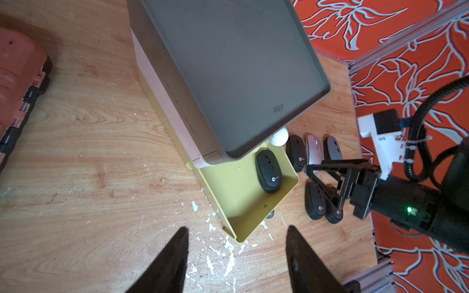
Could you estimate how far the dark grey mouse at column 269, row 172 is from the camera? I'd say 40.2 centimeters.
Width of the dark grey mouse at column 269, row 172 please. 6.2 centimeters, roughly.
